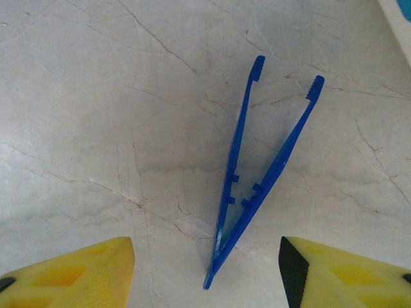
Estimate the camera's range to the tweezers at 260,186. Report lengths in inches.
Around 4.4 in.
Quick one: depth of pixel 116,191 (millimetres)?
Looks like 120 mm.
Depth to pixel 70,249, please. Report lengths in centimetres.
The camera is 12.8 cm from pixel 70,249.
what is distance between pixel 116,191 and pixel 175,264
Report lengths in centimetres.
Roughly 4.7 cm.
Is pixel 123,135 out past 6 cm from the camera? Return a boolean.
true
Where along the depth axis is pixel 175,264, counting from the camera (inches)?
That's 4.9 in.
